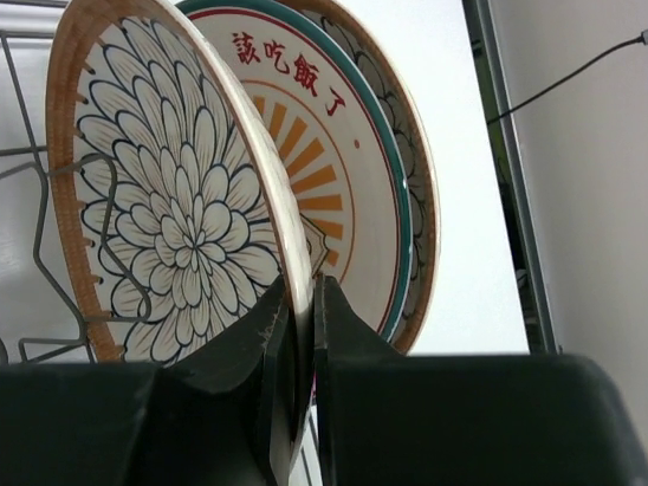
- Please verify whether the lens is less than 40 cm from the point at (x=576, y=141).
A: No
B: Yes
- A: No
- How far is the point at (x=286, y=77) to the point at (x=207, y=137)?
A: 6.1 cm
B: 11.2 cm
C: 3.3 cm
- A: 6.1 cm
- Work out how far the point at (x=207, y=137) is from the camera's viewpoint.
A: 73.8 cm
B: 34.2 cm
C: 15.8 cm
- C: 15.8 cm
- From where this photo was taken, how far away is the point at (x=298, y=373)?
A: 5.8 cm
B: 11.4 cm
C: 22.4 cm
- B: 11.4 cm
